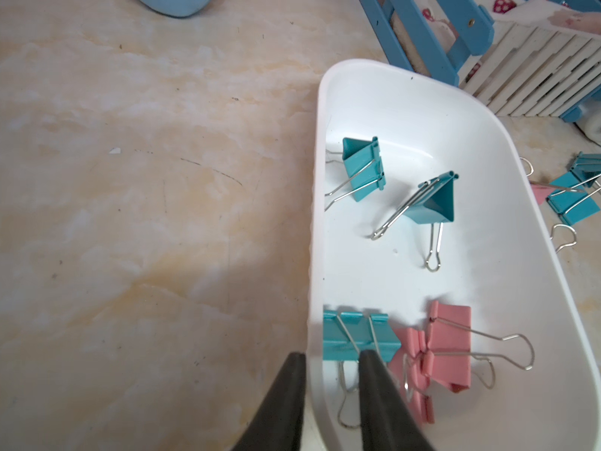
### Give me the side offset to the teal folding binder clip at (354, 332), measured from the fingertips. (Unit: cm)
About 1.7 cm to the right, I think.

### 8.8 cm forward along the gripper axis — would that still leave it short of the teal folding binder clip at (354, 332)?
No.

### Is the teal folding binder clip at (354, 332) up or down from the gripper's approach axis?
It's down.

